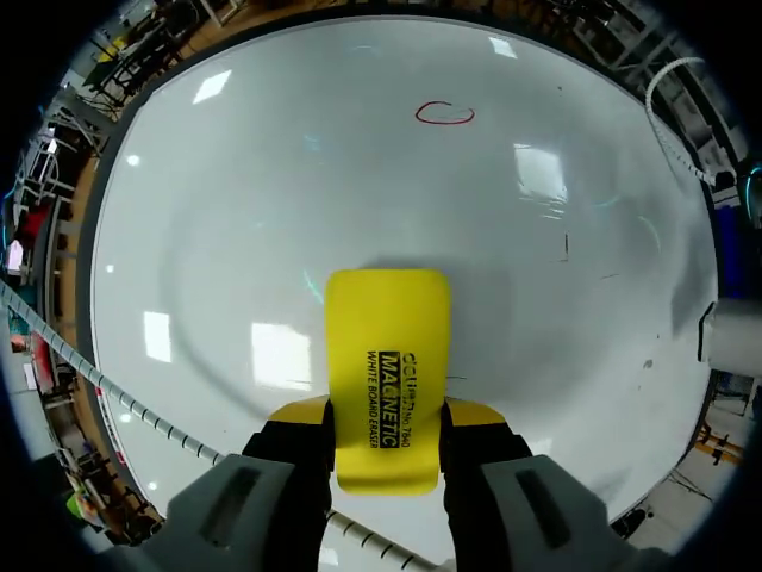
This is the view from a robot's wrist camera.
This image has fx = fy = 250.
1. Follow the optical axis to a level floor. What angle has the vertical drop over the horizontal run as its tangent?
~86°
